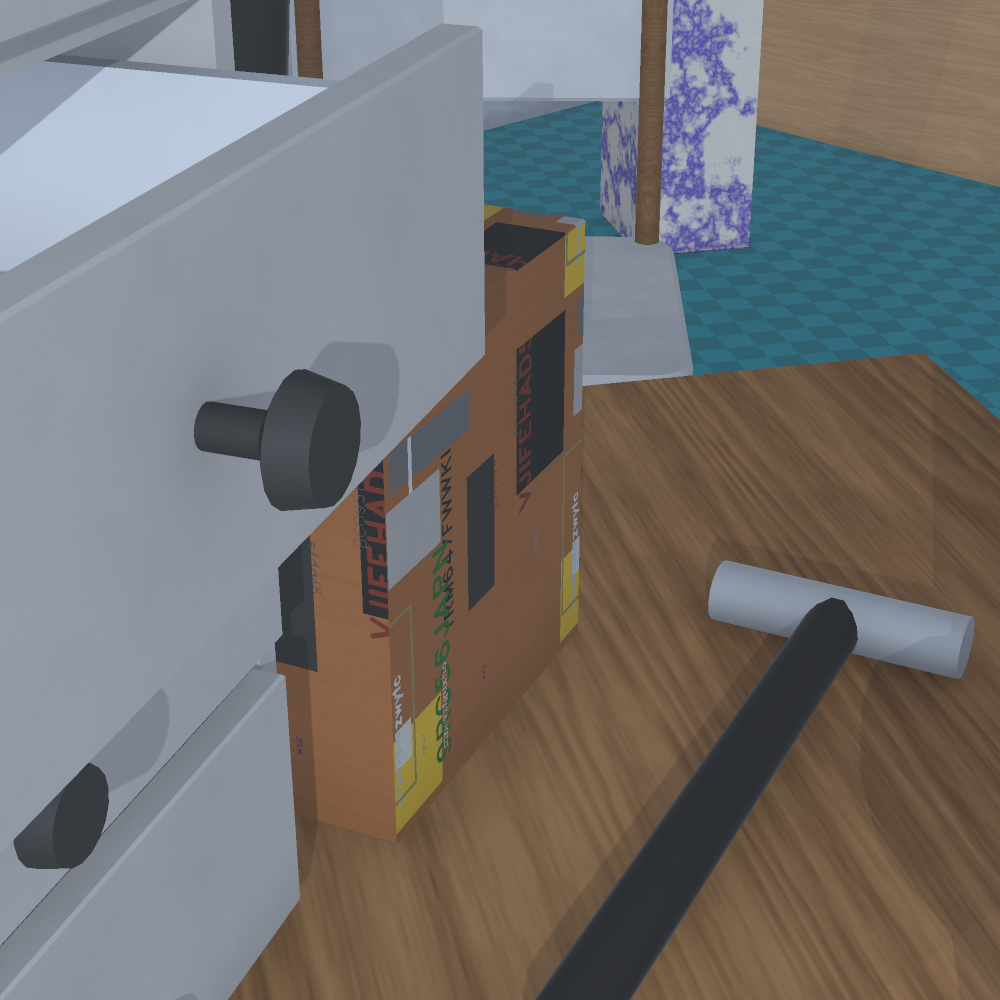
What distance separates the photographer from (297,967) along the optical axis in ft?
2.031

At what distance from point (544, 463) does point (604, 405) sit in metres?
0.297

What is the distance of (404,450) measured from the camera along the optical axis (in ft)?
2.030

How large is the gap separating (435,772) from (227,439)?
35.9 cm

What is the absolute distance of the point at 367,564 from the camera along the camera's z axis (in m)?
0.627

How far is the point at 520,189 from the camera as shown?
3.814 m

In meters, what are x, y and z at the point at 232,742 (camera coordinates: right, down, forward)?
(-0.081, 0.074, 0.561)

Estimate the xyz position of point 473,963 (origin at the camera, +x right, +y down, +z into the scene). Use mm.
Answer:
(-9, 156, 620)

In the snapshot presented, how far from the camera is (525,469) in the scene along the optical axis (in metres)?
0.719

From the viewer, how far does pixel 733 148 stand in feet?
11.103

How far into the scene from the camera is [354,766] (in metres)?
0.670

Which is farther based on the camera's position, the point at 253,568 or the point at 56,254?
the point at 253,568

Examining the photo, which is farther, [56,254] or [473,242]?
[473,242]

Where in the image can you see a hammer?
(747, 755)

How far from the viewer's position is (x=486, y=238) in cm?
70.4

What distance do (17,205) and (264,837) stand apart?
21.3 cm

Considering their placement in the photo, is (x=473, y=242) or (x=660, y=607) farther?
(x=660, y=607)

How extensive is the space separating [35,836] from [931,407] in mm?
712
